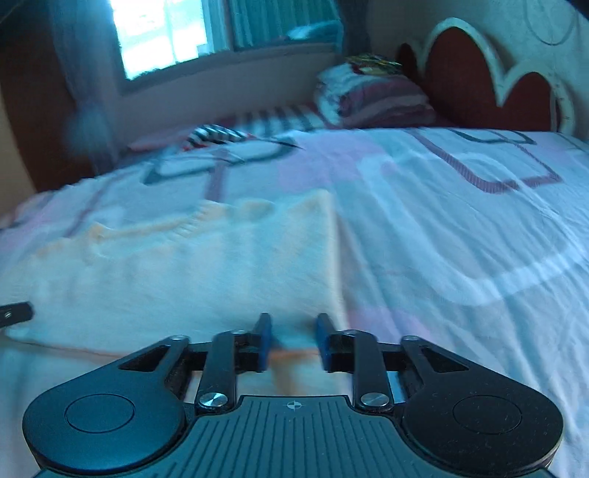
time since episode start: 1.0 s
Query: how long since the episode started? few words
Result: 1.0 s
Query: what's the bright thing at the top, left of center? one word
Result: Window
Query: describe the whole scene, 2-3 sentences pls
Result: A black two-fingered gripper is over a bed with a patterned, light-colored sheet, and a pale folded cloth lies in front of it. Behind the bed are a bright window with curtains and a stack of folded fabric. A dark red headboard with a pale scalloped edge is at the upper right.
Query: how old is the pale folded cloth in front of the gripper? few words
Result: Can't tell from a photo
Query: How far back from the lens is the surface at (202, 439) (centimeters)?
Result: around 4.3cm
